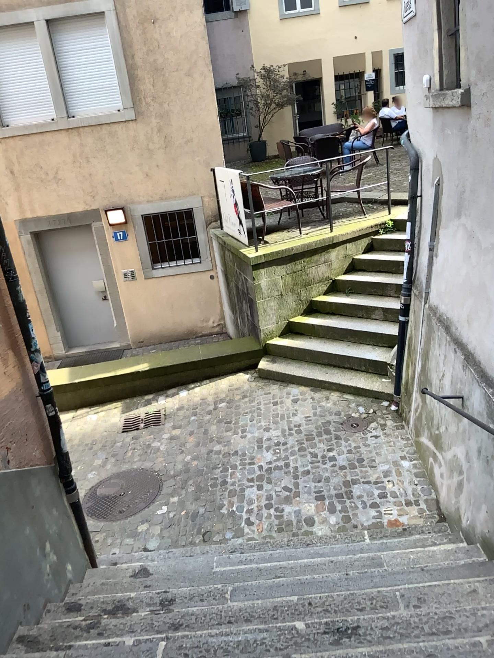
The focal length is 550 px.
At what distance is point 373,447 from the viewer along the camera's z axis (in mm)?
4977

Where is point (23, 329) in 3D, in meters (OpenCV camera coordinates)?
(-1.37, 0.04, 3.39)

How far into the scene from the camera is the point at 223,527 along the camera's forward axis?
169 inches

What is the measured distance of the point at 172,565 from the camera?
3.64 metres

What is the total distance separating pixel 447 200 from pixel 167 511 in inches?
131

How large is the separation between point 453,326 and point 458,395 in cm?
50

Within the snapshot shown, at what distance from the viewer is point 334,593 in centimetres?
276

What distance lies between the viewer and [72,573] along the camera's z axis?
3.54 m

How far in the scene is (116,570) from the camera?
366 cm

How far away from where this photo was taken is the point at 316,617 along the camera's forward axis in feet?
8.13

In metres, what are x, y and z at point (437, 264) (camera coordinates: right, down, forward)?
(1.48, -0.44, 4.23)

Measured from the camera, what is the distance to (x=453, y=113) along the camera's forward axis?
367cm

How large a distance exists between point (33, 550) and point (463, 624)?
2231 mm

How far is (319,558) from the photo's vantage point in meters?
3.43

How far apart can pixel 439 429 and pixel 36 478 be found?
9.12 ft

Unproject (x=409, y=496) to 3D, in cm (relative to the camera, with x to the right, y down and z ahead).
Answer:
(128, 137, 430)

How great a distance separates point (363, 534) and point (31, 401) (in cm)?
243
